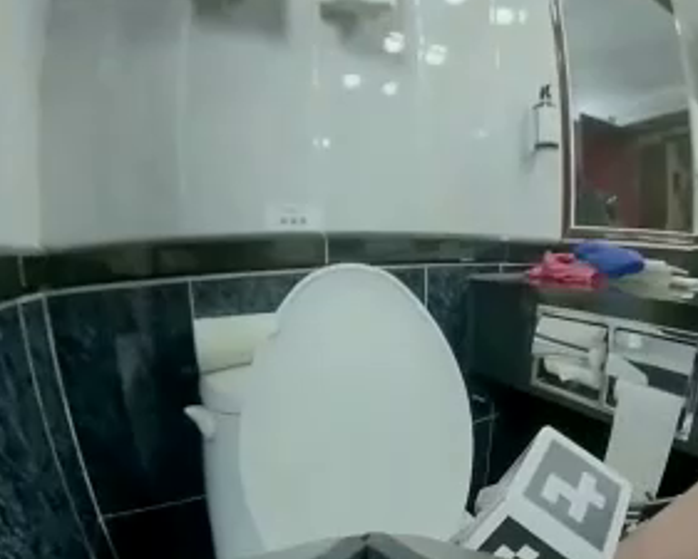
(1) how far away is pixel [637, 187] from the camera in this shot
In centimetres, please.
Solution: Pixel [637, 187] is at a depth of 90.4 cm.
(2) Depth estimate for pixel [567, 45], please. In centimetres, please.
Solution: Measured from the camera, pixel [567, 45] is 93.5 cm away.
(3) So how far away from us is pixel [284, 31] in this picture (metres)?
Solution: From the lens, pixel [284, 31] is about 0.624 m away.
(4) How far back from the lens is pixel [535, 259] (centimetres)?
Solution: The camera sees pixel [535, 259] at a depth of 92.9 cm.
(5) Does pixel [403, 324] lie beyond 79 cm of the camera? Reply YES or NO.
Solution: NO
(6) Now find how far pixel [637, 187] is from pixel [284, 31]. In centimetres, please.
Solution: From pixel [284, 31] to pixel [637, 187] it is 96.8 cm.
